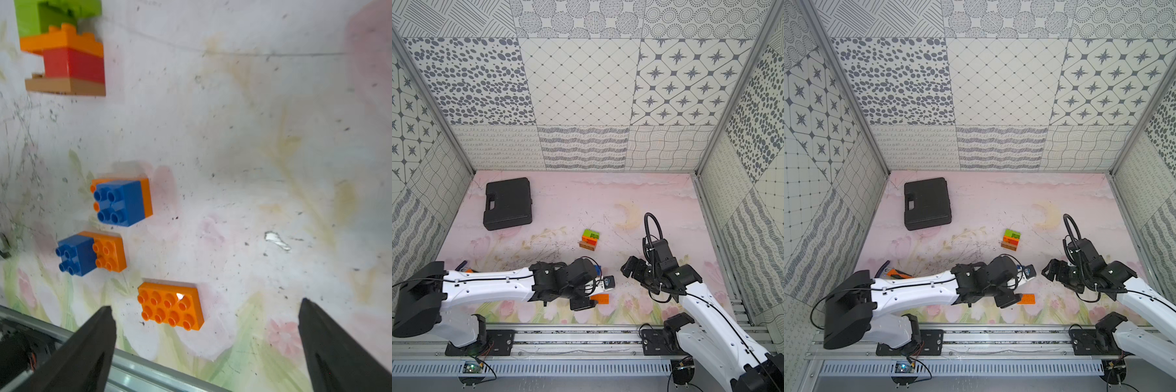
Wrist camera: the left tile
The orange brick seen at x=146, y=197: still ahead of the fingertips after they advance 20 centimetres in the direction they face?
no

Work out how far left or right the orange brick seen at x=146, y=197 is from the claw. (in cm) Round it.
left: 5 centimetres

